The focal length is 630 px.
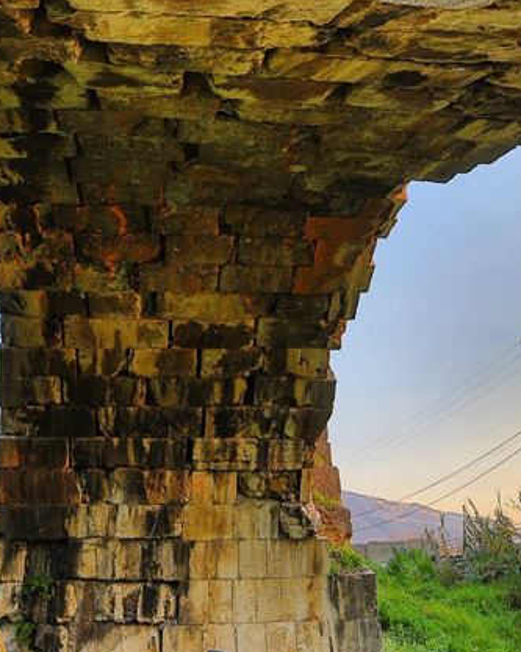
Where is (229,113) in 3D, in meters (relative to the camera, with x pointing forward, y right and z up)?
(4.04, -0.21, 1.39)

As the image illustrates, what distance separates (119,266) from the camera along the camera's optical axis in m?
5.55

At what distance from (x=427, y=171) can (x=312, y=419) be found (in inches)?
117

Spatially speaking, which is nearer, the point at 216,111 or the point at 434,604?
the point at 216,111

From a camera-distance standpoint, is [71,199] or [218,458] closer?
[71,199]

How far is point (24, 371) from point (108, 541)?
1894 mm

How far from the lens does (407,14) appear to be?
9.11 ft

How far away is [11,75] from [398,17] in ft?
7.00

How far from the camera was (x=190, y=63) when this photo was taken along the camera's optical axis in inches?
131

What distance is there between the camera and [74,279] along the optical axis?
5.54 metres

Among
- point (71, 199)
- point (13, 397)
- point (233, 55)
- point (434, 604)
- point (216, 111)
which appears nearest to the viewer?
point (233, 55)

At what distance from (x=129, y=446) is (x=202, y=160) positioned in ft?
10.3

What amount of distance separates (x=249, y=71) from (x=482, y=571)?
38.8 ft

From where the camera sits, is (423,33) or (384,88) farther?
(384,88)

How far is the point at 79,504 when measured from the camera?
634cm

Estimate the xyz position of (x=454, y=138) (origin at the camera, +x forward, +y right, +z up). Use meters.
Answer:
(4.47, 1.36, 1.32)

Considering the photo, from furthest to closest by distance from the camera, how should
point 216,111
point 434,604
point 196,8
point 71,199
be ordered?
point 434,604 → point 71,199 → point 216,111 → point 196,8

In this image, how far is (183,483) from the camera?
21.6ft

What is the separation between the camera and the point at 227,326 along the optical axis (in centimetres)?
610

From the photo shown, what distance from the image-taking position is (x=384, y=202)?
17.8ft

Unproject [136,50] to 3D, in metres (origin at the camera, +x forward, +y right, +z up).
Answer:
(3.21, -0.65, 1.46)

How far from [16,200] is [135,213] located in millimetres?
957

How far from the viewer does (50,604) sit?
20.4ft
